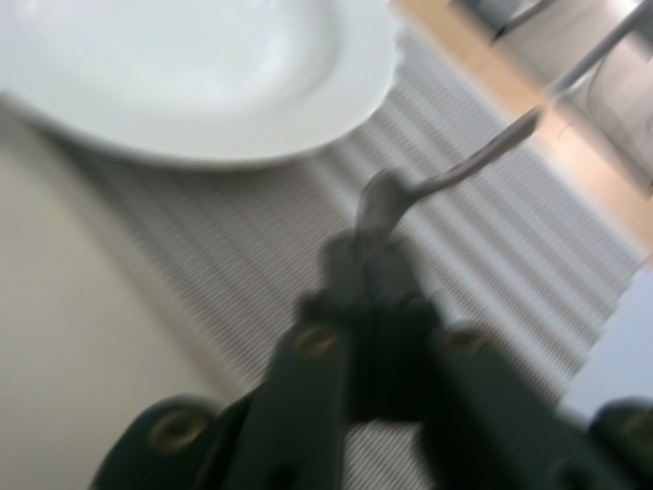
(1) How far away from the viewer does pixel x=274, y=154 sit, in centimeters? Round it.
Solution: 18 cm
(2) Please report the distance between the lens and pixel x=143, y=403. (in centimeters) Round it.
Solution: 15 cm
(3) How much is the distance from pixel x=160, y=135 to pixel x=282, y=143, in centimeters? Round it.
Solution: 5 cm
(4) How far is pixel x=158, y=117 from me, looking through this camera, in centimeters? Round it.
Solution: 17 cm
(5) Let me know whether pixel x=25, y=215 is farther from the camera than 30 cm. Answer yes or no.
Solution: no
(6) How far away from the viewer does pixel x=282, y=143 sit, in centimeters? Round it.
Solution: 18 cm
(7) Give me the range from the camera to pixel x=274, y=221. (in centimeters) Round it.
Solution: 20 cm
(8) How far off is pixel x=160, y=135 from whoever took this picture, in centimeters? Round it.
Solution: 16 cm
